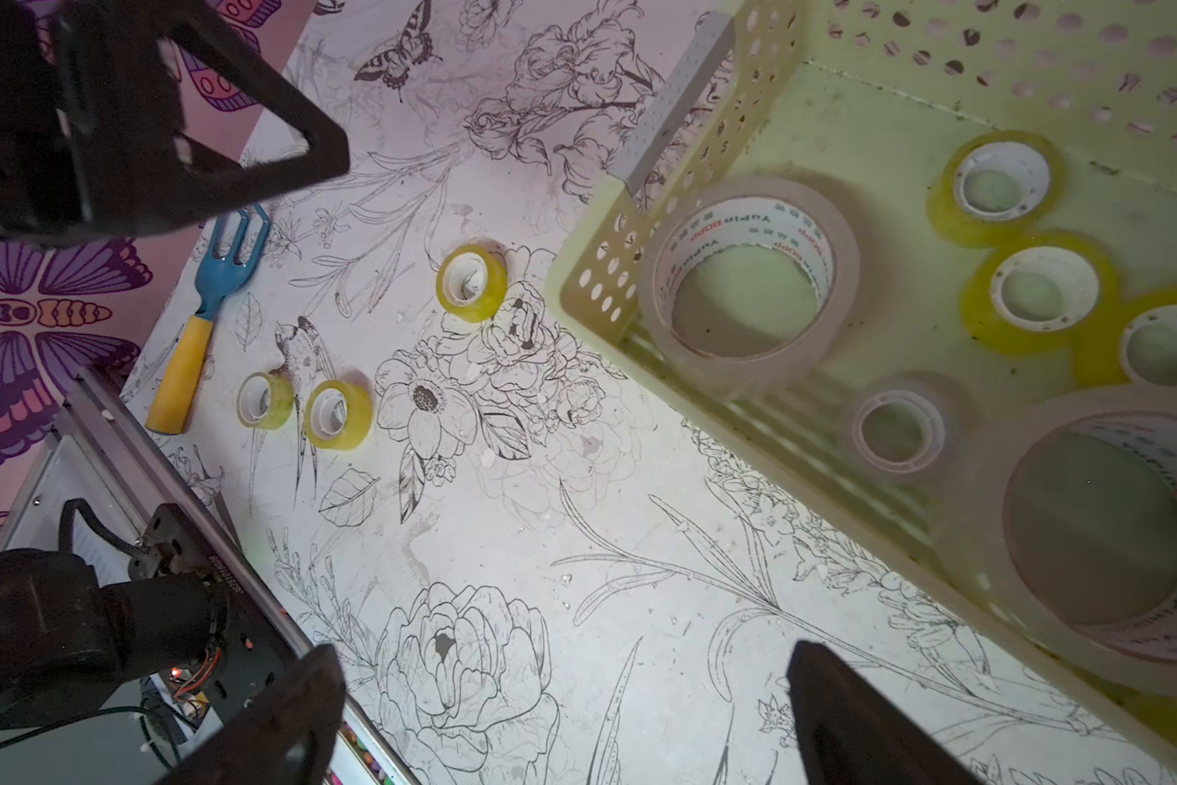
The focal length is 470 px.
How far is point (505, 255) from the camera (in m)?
0.327
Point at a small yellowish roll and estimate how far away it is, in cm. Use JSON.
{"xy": [338, 417], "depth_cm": 35.7}
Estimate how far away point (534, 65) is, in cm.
34.1
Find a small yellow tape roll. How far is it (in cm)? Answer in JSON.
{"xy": [1011, 154], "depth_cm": 21.6}
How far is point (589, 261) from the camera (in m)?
0.218
